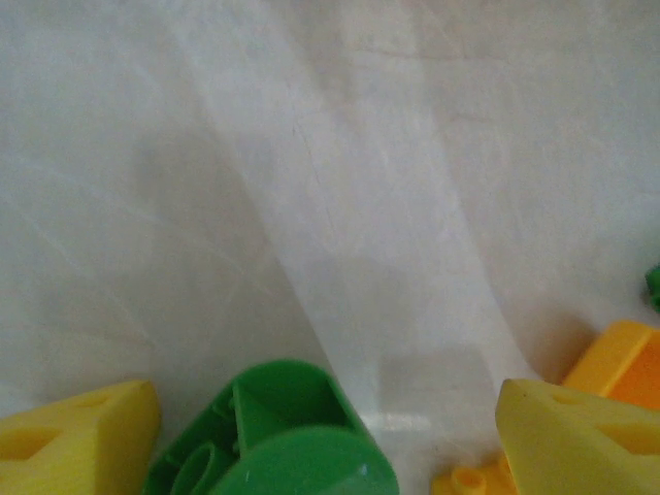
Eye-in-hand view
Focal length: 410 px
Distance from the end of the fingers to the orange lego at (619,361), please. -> approximately 7.6 cm
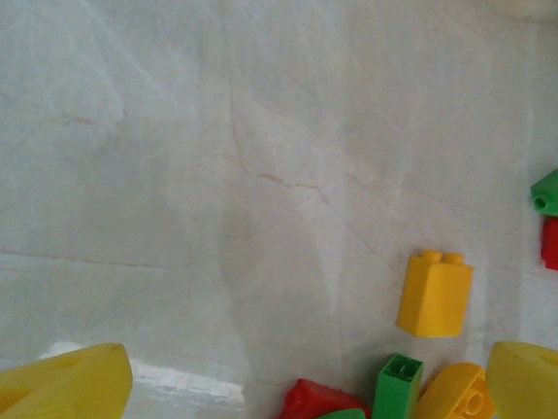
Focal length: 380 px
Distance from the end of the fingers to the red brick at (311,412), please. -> approximately 8.9 cm
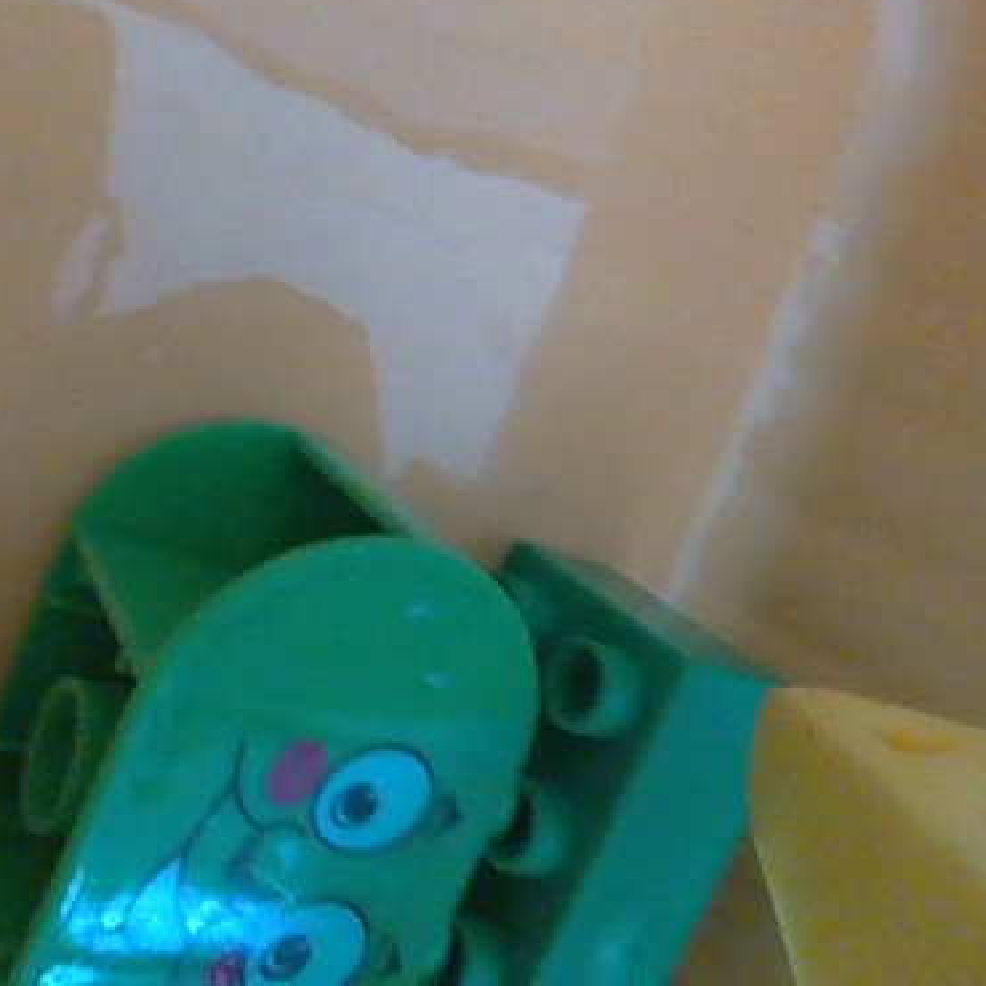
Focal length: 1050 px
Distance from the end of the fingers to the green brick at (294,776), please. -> approximately 1.0 cm
